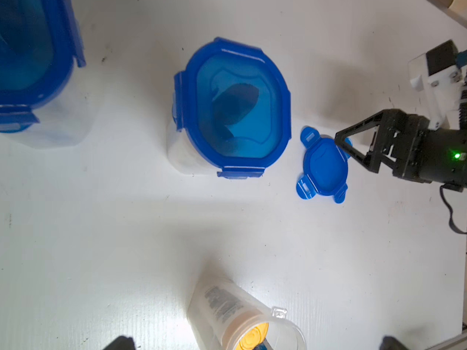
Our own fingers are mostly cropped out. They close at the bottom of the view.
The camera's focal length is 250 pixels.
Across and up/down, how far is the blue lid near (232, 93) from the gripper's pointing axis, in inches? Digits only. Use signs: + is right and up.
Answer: -1, 3
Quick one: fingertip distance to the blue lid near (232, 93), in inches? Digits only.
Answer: 6
